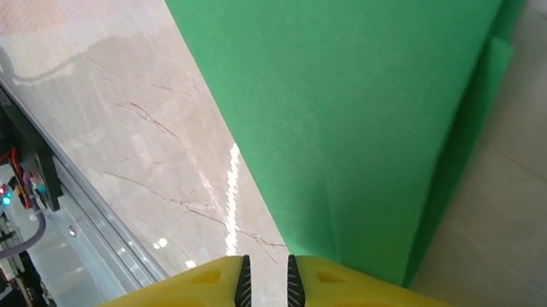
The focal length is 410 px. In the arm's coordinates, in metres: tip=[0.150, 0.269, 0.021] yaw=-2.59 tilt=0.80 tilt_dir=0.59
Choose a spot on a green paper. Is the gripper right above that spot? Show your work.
Green paper: pixel (345, 3)
Going straight down, the gripper lands at: (308, 246)
Error right in the picture ≈ 0.006 m
Error up in the picture ≈ 0.060 m
Picture right, in the arm's axes = (cos(yaw), sin(yaw)) = (cos(-2.59), sin(-2.59)) = (-0.852, -0.524)
Picture up, in the arm's axes = (-sin(yaw), cos(yaw)) = (0.524, -0.852)
Move = error right × picture right + error up × picture up = 0.006 × (-0.852, -0.524) + 0.060 × (0.524, -0.852) = (0.026, -0.054) m
Target = tip + move = (0.150, 0.269) + (0.026, -0.054) = (0.176, 0.215) m
Length of the move = √(0.026² + (-0.054)²) = 0.060 m
Lined up (within 0.02 m)? 0.060 ≥ 0.02, so no
